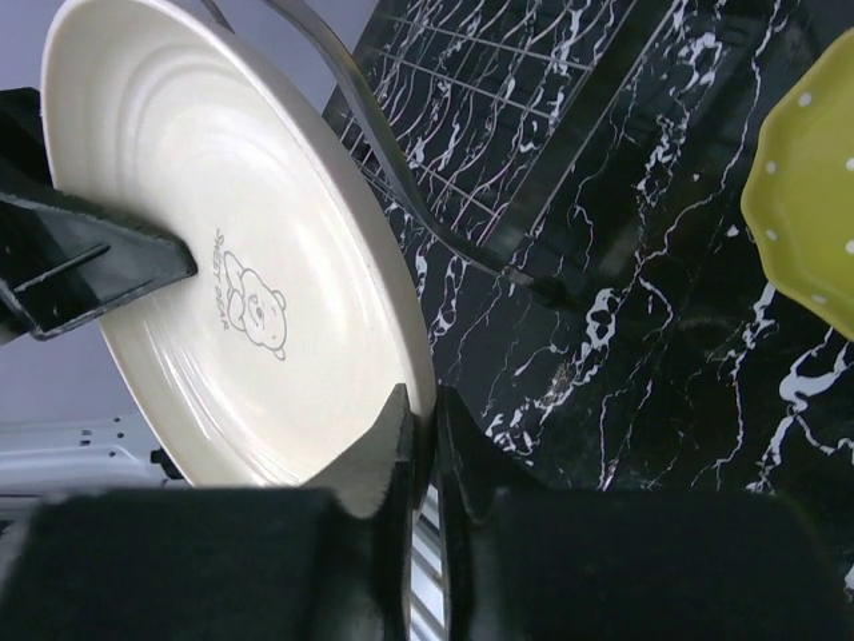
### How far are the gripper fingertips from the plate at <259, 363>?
Roughly 8 cm

